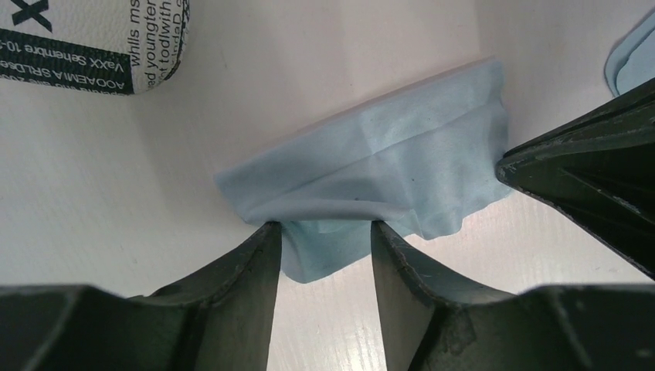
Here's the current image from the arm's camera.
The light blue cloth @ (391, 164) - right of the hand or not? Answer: yes
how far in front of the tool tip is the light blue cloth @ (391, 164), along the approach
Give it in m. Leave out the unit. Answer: 0.023
